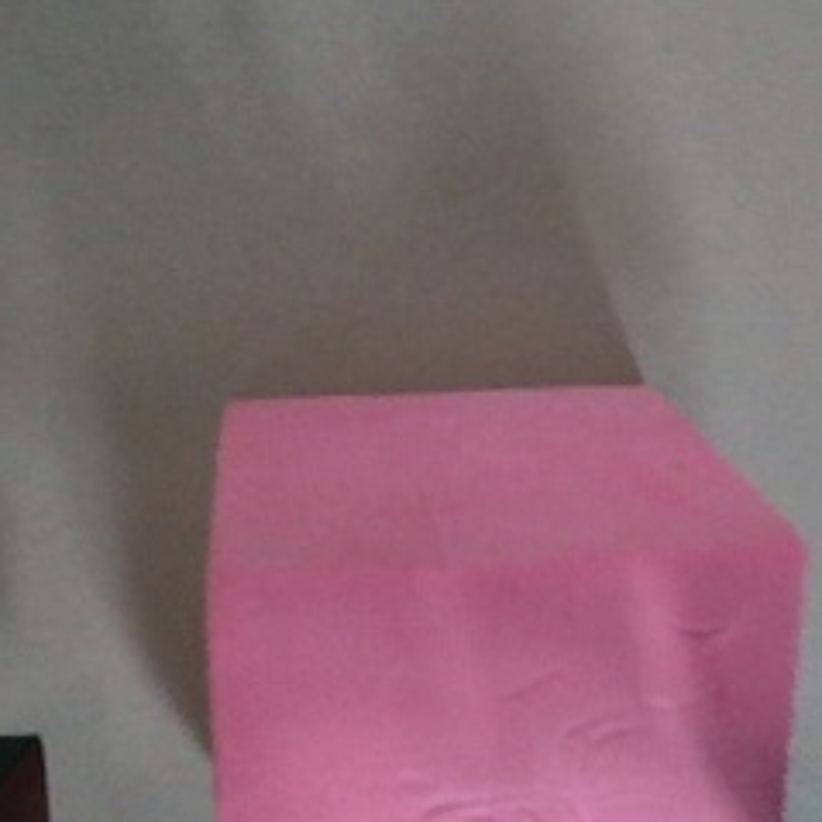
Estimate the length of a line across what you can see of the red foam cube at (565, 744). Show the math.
Real span ≈ 5.5 cm
Endpoints: (214, 757), (785, 737)
Span in pixels = sqrt((785 - 214)^2 + (757 - 737)^2) = 571 px
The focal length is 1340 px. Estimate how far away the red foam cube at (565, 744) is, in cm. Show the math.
Depth = focal length * real span / span in pixels = 1340 * 5.5 / 571 = 12.9 cm
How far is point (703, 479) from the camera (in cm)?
14.9
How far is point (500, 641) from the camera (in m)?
0.125
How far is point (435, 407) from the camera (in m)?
0.176
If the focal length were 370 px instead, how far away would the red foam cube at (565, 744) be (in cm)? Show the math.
Depth = focal length * real span / span in pixels = 370 * 5.5 / 571 = 3.6 cm
